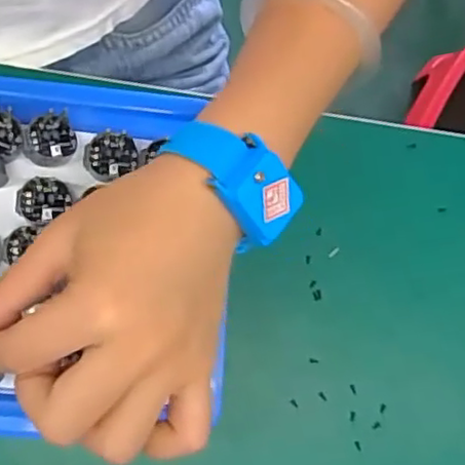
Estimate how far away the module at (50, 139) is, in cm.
35.1
